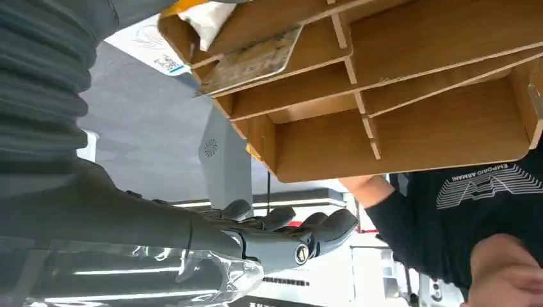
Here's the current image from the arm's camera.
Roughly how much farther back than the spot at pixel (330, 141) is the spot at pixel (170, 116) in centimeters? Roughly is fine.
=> 199 cm
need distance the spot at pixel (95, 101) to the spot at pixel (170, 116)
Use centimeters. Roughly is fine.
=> 52 cm
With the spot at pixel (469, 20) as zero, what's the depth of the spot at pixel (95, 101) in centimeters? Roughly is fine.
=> 180 cm
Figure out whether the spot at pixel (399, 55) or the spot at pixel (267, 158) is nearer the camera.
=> the spot at pixel (399, 55)
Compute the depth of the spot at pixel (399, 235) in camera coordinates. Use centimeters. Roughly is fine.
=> 68 cm
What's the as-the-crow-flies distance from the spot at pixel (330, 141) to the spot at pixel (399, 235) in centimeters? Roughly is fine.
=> 55 cm
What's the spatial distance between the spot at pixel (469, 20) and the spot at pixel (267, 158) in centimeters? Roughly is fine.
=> 17 cm
